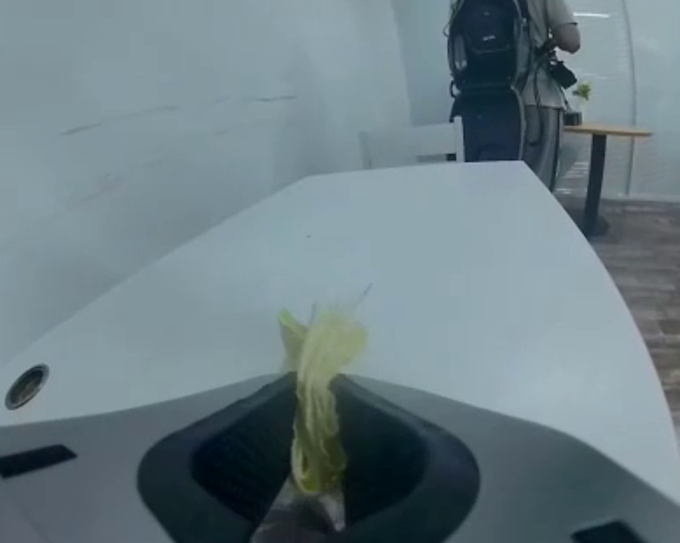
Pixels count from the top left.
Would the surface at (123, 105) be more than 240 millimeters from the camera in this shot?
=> yes
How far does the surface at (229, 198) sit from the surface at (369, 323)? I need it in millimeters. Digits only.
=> 777
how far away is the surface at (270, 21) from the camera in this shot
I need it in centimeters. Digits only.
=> 82.2
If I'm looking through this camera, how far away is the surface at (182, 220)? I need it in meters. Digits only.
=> 0.668
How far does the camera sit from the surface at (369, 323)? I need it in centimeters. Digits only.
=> 20.1
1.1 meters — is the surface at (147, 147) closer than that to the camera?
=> yes
